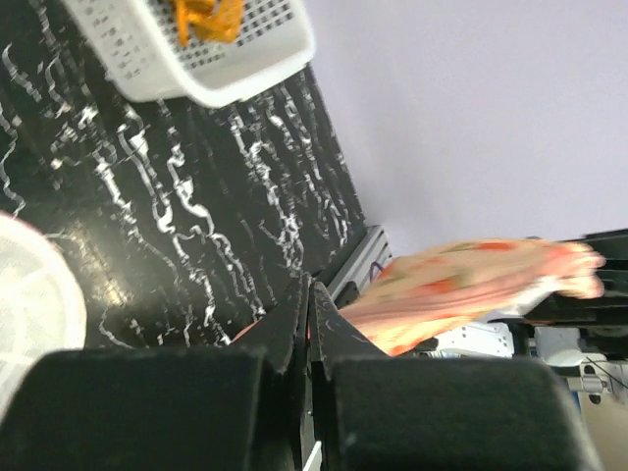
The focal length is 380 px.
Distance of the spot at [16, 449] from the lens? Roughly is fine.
Depth: 0.03 metres.
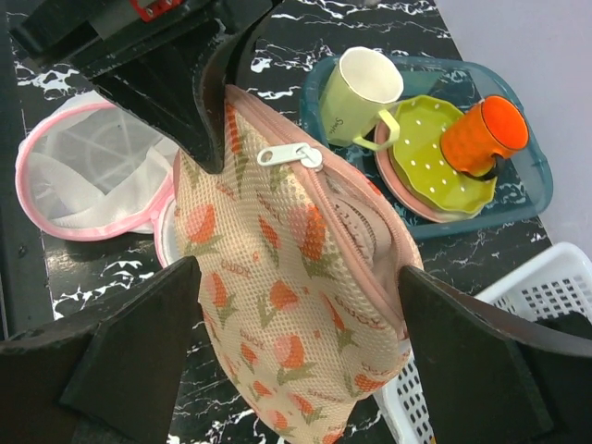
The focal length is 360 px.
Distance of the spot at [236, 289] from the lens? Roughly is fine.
Depth: 0.19 metres.
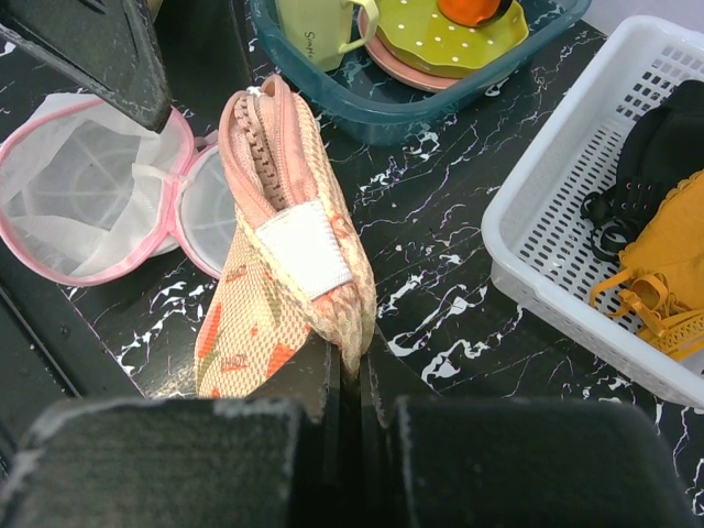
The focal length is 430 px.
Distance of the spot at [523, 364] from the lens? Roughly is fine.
Depth: 0.39 metres.
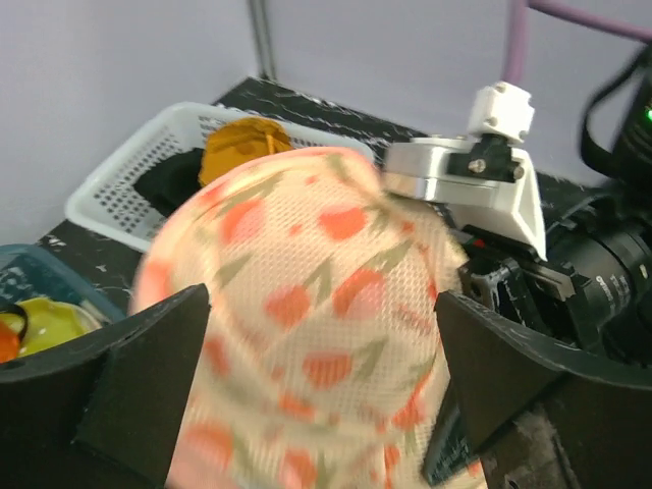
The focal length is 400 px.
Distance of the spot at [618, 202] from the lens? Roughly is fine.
Depth: 0.20 metres.
